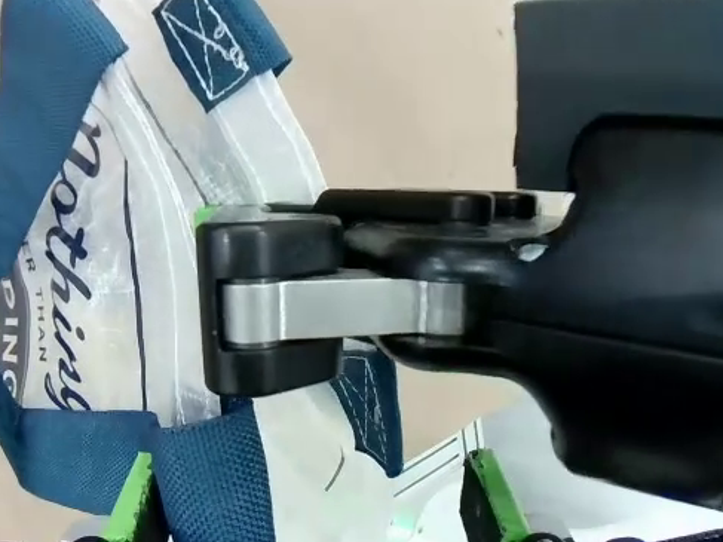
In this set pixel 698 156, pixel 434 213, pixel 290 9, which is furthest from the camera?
pixel 290 9

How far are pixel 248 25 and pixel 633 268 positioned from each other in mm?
109

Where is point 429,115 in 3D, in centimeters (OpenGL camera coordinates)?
(8.1, 18.1, -60.6)

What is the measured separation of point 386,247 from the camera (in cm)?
8.7

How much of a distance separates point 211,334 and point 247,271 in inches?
0.46

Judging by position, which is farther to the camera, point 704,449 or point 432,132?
point 432,132

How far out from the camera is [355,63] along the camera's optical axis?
1.747 ft

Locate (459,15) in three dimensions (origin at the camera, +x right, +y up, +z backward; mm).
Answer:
(136, 343, -664)

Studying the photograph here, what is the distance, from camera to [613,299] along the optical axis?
0.07 m

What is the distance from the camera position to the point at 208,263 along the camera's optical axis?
0.07 metres

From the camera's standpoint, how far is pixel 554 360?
77mm

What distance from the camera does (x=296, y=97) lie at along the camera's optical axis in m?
0.48

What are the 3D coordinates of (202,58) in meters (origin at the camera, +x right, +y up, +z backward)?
(-0.042, 0.059, -0.136)

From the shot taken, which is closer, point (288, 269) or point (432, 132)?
point (288, 269)

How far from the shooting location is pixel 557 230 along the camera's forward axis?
7.8 centimetres

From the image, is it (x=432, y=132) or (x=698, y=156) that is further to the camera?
(x=432, y=132)

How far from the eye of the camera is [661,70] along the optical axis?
6.7 cm

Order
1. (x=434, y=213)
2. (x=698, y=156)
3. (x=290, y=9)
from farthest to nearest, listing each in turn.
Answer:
(x=290, y=9)
(x=434, y=213)
(x=698, y=156)

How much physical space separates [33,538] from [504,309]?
396 millimetres

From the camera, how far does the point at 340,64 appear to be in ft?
1.70

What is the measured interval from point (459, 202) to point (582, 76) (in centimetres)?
3.4

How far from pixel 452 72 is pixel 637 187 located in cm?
62.2

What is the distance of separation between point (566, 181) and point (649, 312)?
25 millimetres
